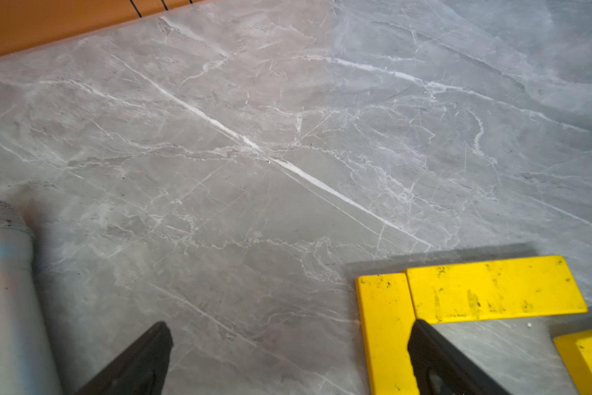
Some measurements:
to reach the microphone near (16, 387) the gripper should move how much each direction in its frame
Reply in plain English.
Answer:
15.4 centimetres left, 6.6 centimetres down and 1.5 centimetres forward in the hand's frame.
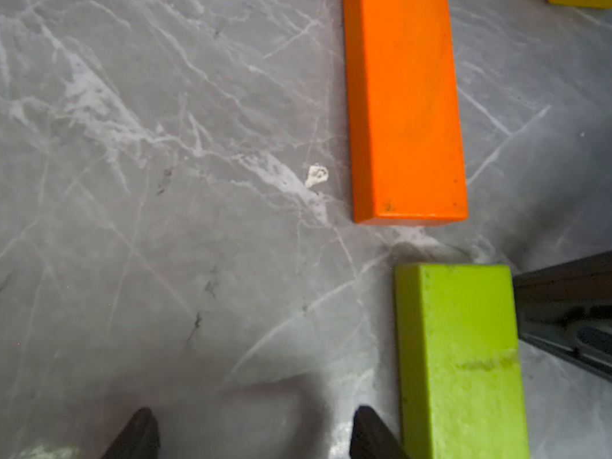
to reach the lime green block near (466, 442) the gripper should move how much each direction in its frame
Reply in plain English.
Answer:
5.4 centimetres right, 0.7 centimetres down and 0.1 centimetres forward in the hand's frame.
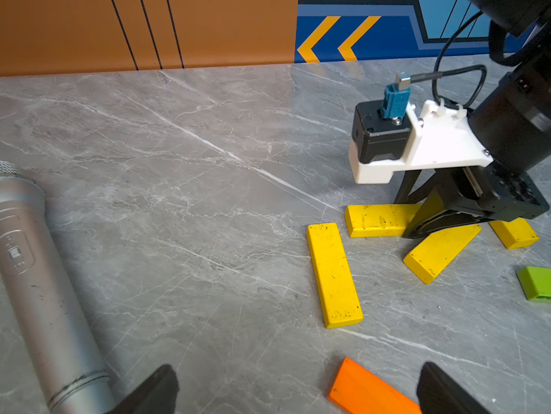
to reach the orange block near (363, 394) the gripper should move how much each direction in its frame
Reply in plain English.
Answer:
4.4 centimetres right, 9.1 centimetres down and 5.1 centimetres forward in the hand's frame.
